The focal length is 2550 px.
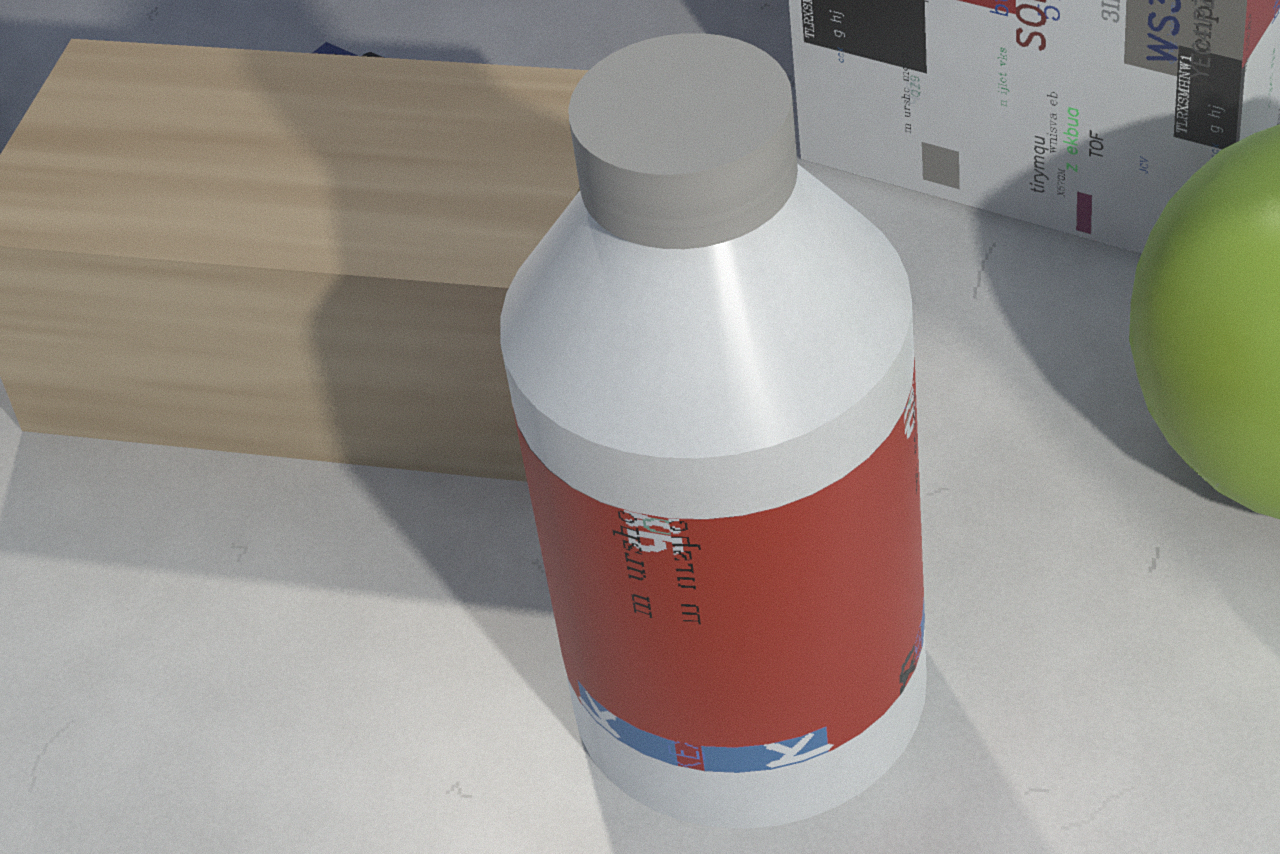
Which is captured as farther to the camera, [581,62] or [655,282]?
[581,62]

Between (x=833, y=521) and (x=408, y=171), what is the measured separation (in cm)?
13.0

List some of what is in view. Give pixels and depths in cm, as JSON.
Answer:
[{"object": "block", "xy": [277, 250], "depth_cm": 44.5}]

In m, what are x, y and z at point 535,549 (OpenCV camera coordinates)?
(-0.019, 0.022, 0.455)

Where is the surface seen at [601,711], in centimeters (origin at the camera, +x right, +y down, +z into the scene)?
(-0.6, 4.5, 40.3)

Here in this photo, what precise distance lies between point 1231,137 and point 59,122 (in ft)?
0.709

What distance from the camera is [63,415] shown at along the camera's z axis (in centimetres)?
48.4

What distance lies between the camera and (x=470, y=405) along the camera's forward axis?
45.5cm

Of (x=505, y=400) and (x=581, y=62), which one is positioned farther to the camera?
(x=581, y=62)

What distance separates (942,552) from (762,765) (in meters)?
0.066

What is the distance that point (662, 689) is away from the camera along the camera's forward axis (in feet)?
1.267

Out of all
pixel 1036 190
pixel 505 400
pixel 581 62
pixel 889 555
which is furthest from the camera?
pixel 581 62

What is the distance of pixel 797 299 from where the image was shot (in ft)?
1.137

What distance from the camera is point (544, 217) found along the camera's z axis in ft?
1.455

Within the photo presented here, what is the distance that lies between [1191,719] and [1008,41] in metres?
0.134

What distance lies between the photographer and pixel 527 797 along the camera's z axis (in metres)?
0.417

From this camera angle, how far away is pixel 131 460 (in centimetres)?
48.2

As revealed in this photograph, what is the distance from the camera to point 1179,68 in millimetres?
456
